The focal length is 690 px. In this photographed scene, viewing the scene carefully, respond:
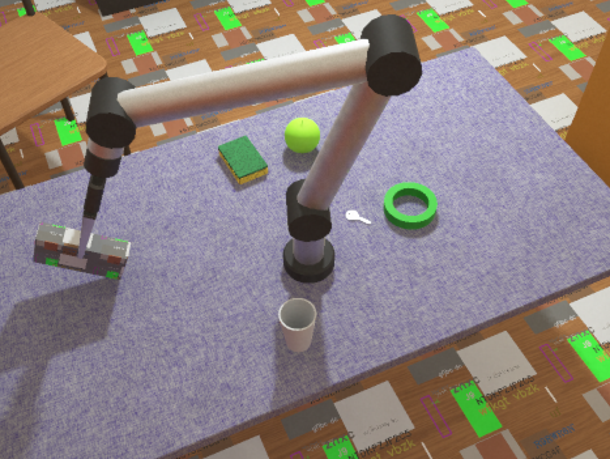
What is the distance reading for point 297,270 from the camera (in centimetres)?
132.0

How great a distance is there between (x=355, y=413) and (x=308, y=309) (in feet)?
2.542

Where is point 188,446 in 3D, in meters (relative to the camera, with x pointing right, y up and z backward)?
(-0.195, -0.364, -1.145)

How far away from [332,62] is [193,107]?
0.734 ft

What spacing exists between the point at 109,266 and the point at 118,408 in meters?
0.269

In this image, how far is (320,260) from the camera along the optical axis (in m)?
1.333

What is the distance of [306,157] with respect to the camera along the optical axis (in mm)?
1553

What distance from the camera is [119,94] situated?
1083mm

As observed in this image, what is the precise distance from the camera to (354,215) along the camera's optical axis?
1.444 metres

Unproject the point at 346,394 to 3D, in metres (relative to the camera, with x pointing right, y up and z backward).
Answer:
(0.117, -0.460, -1.922)

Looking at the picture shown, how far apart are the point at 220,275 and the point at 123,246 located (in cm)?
19.7

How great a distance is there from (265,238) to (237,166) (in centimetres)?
19.2

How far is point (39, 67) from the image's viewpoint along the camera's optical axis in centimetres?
210.2

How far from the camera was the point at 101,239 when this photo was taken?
1265 millimetres

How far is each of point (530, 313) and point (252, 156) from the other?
1.052 metres

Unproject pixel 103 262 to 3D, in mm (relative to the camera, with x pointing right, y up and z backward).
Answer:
(-375, -61, -1281)

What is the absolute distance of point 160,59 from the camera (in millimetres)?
2846

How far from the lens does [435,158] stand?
5.070 ft
